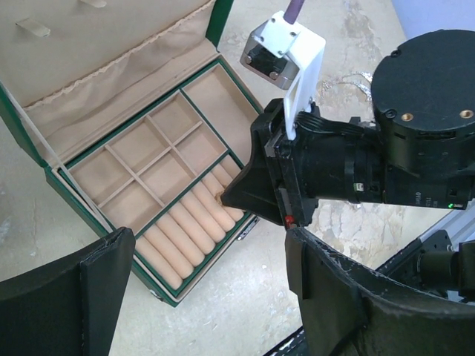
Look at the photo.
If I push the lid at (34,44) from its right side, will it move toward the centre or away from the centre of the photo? Away from the centre.
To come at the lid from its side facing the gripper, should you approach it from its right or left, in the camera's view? Right.
